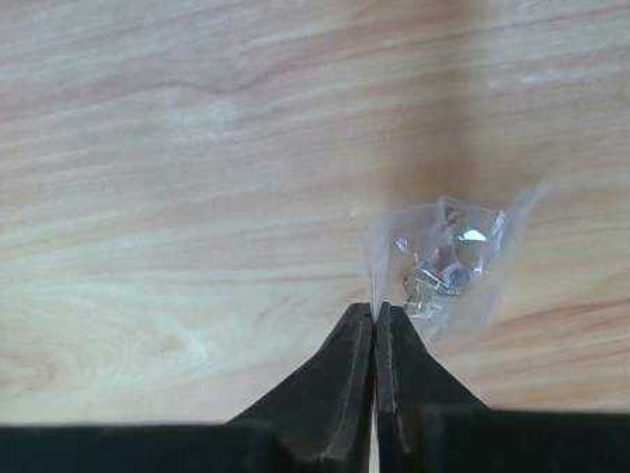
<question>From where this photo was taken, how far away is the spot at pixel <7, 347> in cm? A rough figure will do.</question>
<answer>21</answer>
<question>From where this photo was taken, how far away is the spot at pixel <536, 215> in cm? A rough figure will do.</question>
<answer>15</answer>
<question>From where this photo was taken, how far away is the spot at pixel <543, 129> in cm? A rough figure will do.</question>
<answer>14</answer>
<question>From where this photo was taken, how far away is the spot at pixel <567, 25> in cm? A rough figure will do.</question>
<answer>12</answer>
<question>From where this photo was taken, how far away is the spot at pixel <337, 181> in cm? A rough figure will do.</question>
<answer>15</answer>
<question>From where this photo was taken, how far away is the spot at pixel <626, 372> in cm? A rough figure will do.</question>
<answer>18</answer>
